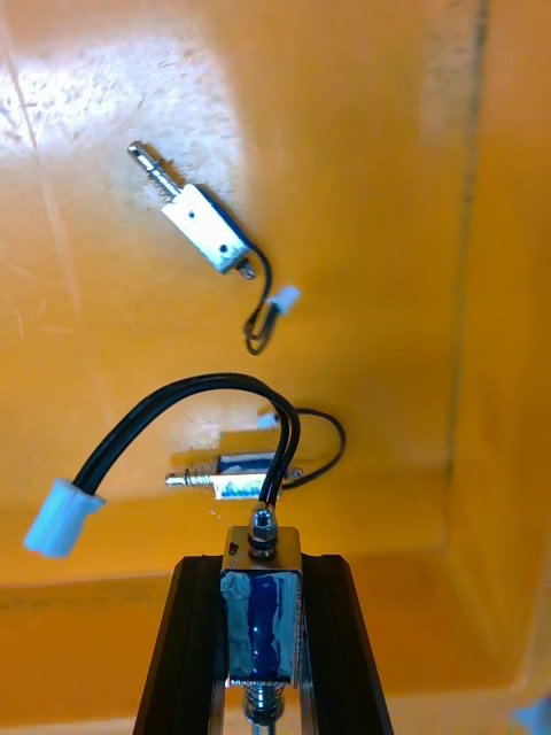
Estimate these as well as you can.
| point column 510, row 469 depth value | 16.5 cm |
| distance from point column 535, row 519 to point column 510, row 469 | 2.0 cm |
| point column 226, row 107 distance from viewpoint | 15.2 cm |
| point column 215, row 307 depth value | 17.9 cm |
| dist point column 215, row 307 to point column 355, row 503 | 11.8 cm |
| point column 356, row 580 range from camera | 22.4 cm |
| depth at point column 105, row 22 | 14.2 cm |
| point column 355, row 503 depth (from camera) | 21.9 cm |
